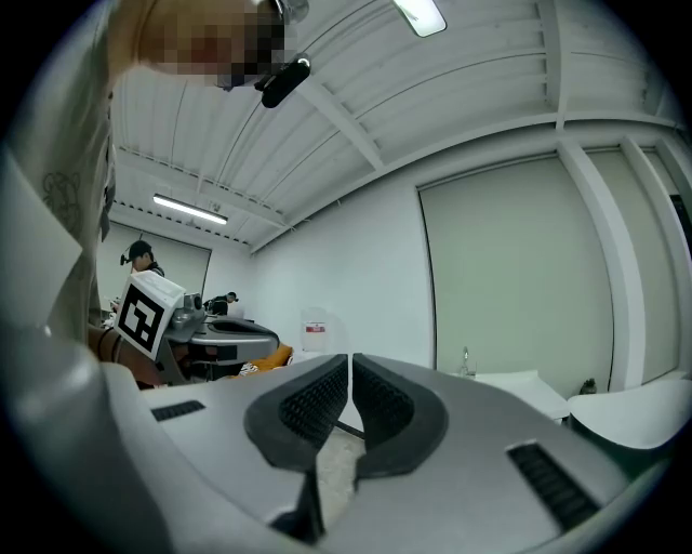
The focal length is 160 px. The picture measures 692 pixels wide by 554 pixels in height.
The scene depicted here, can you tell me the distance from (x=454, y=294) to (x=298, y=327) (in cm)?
188.8

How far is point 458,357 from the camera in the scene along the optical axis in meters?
1.044

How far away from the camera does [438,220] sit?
4.495ft

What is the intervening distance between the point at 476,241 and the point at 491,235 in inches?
5.47

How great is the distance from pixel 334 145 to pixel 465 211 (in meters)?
1.427

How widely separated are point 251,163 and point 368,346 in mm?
2414

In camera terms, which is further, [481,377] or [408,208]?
[408,208]

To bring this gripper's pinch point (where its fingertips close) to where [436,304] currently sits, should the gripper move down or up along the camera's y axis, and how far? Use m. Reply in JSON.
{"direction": "down", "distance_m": 0.182}

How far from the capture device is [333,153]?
1.517 metres

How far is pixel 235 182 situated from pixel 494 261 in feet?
10.025

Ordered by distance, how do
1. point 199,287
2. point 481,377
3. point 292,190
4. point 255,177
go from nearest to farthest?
1. point 481,377
2. point 255,177
3. point 292,190
4. point 199,287

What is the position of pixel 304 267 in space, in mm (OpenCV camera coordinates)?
(-628, -124, 2339)

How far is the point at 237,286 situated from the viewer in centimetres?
360.0

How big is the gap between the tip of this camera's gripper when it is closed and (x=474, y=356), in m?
1.404

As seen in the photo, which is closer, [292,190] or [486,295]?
[486,295]

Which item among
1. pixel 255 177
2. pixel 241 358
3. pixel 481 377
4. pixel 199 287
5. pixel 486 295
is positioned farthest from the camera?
pixel 199 287

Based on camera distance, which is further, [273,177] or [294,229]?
[294,229]

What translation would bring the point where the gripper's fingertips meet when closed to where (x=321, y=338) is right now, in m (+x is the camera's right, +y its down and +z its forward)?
(-0.261, 0.592, 1.527)

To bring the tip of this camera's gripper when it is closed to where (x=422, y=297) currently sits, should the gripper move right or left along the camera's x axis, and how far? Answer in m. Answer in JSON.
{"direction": "right", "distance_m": 0.594}

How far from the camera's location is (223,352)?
141mm

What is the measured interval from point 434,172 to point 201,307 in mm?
1877

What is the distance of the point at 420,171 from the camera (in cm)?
140.5

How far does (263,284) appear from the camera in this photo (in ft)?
10.726

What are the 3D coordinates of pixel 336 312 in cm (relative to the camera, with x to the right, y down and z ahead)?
(-11.6, 39.1, 175.6)

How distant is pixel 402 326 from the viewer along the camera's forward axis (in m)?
1.266

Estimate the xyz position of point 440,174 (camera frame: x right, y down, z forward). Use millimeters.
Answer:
(918, -1002, 1336)

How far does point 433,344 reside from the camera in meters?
1.164
